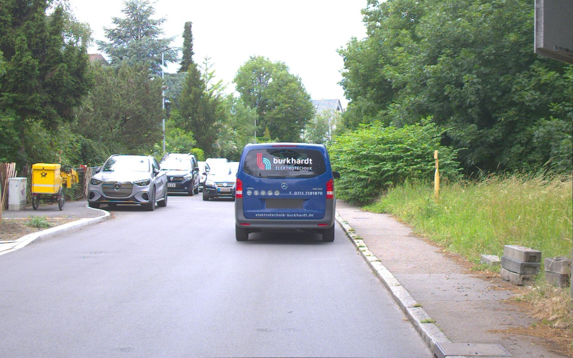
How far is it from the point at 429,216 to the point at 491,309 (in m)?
12.6

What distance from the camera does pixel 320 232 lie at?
1841 centimetres

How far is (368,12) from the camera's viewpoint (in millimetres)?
67228

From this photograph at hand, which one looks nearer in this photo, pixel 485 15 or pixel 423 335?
pixel 423 335

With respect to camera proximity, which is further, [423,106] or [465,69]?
[423,106]

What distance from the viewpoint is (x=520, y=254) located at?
481 inches

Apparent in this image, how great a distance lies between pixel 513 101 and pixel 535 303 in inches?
953

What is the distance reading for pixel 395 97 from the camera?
1779 inches

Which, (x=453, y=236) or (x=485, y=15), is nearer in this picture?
(x=453, y=236)

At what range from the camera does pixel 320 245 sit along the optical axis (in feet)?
61.0

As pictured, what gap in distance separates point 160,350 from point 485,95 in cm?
2715

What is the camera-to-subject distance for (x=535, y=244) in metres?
14.4

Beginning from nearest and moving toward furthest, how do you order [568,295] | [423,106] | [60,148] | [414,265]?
[568,295]
[414,265]
[60,148]
[423,106]

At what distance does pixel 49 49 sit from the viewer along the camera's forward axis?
2991cm

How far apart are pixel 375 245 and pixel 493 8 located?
17.7 metres

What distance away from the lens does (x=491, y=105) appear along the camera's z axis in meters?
34.4

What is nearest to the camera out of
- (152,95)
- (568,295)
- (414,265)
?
(568,295)

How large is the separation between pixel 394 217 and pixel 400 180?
176 inches

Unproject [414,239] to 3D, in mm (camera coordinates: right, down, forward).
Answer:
(2508, 1227, 19726)

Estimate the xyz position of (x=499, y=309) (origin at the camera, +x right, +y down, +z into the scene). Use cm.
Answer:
(213, 132, 1014)

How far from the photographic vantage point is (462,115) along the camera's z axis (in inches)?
1452

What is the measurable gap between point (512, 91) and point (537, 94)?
288 cm

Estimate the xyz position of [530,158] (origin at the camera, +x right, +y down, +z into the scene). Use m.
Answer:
(7.92, -0.53, 32.95)
